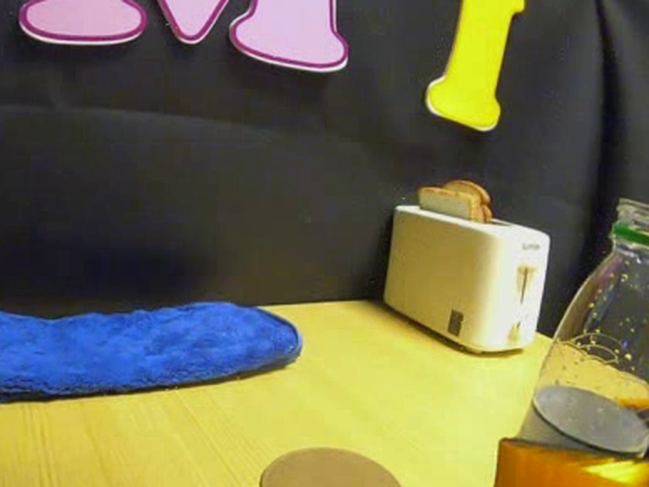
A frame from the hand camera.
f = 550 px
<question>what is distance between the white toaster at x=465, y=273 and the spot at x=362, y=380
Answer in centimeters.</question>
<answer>roughly 21.8 cm</answer>
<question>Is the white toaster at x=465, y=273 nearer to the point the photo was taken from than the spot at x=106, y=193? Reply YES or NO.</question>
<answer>NO</answer>
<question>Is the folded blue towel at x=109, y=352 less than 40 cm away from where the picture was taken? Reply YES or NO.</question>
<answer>NO</answer>
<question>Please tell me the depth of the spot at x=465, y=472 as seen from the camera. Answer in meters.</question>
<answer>The depth is 0.374 m.</answer>
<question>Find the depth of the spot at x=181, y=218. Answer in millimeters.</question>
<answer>Estimated at 599 mm.</answer>
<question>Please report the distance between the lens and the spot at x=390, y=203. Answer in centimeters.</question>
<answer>The spot at x=390, y=203 sits about 76.9 cm away.</answer>
